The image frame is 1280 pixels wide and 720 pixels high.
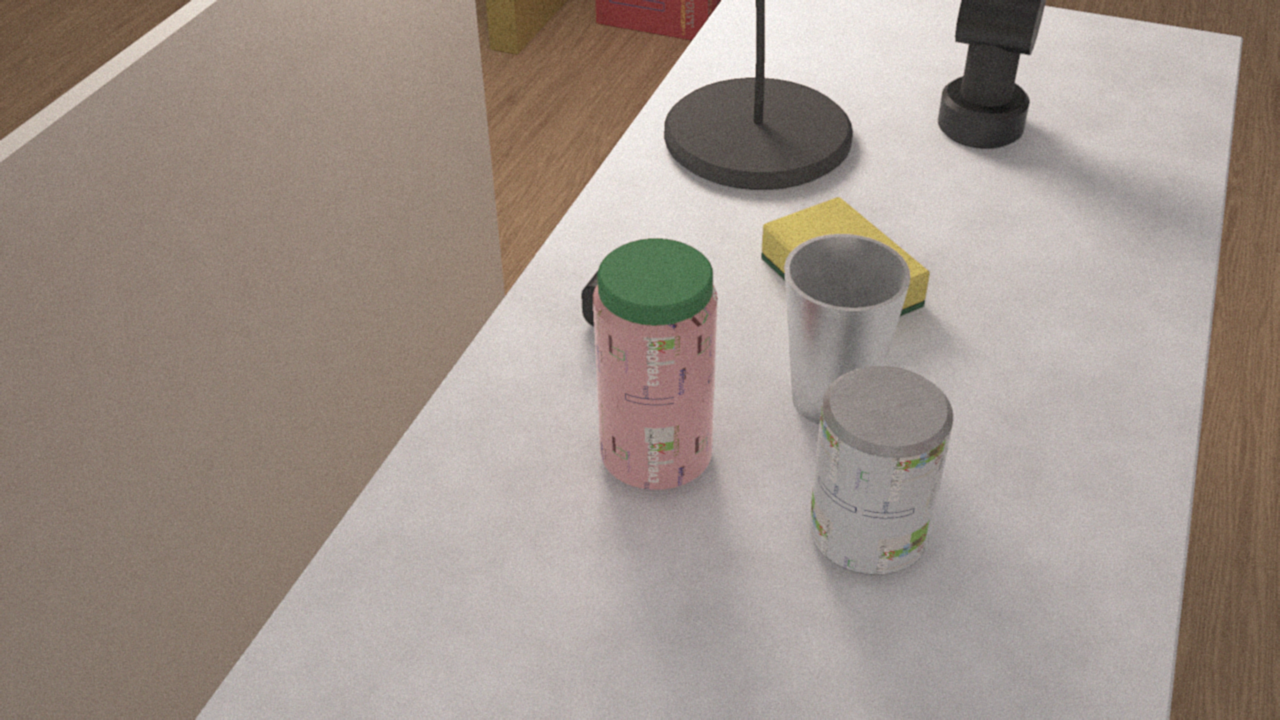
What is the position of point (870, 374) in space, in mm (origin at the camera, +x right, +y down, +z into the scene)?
(134, 8, 771)

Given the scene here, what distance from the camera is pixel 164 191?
3.758ft

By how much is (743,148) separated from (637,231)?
12.9 centimetres

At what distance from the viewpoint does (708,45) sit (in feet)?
4.22

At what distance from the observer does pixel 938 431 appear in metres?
0.73

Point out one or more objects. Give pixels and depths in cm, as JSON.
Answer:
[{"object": "cup", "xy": [835, 329], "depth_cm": 82.5}]

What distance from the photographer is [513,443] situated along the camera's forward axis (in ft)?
2.91

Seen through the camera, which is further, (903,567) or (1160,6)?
(1160,6)

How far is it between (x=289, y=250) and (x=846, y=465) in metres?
0.79

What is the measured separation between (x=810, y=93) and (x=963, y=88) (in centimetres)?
13.3

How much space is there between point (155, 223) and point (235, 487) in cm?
33.1

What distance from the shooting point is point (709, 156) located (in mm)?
1110

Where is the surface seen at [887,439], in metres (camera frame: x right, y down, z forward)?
(0.136, 0.044, 0.731)

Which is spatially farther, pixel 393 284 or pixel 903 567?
pixel 393 284

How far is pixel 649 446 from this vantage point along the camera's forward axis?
2.690 ft

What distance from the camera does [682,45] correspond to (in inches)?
100.07

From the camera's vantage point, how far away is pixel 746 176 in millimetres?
1092

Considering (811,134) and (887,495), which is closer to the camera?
(887,495)
